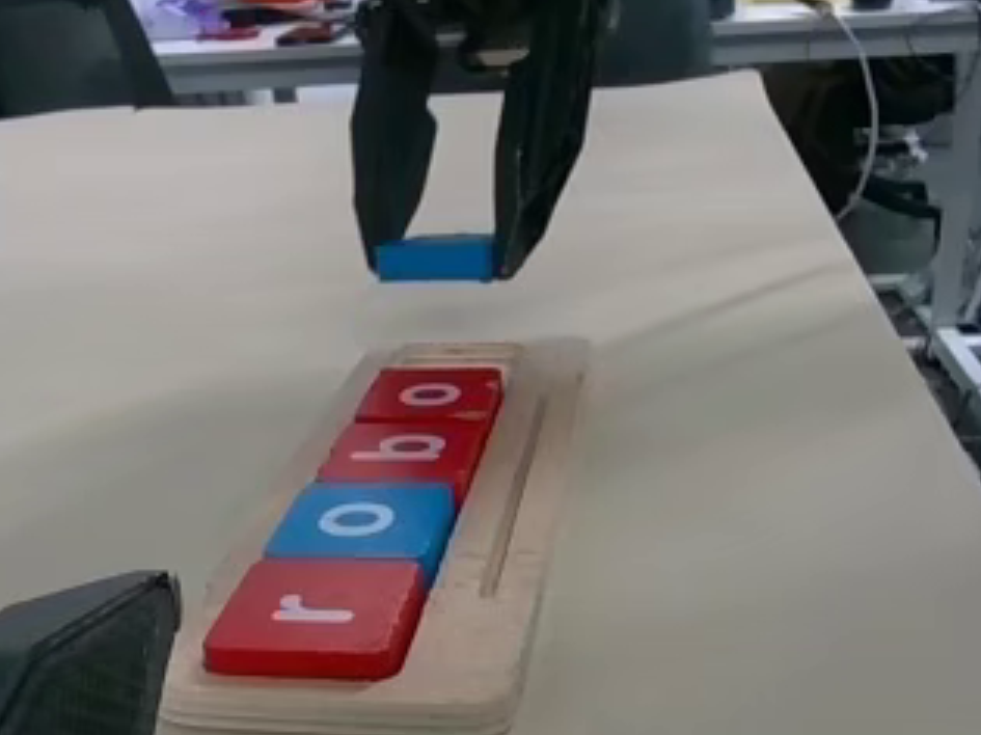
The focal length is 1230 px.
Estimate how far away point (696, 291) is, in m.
0.353
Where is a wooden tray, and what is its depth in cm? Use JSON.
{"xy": [459, 686], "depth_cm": 18.2}
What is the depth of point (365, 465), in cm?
24.4
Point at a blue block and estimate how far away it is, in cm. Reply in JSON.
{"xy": [341, 521], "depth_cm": 22.3}
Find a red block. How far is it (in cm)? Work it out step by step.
Position in the image: (300, 618)
Edge pixels: (216, 621), (418, 621)
Size in pixels = 418 − 216 = 202 px
Actual size ≈ 3.2 cm
Depth = focal length × actual size ÷ size in pixels = 1230 × 3.2 ÷ 202 = 19.5 cm
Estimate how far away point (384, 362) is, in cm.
30.6
